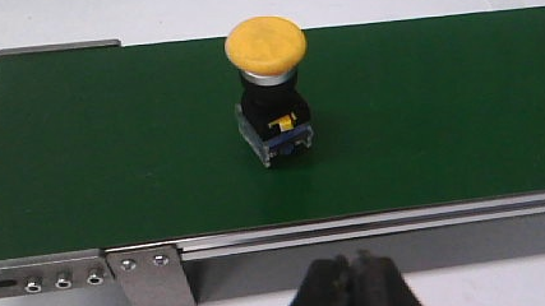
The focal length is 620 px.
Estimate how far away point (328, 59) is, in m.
0.40
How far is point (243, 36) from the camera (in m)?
0.30
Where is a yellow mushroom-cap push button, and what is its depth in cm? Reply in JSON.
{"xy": [266, 47], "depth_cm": 29.5}
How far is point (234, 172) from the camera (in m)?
0.34
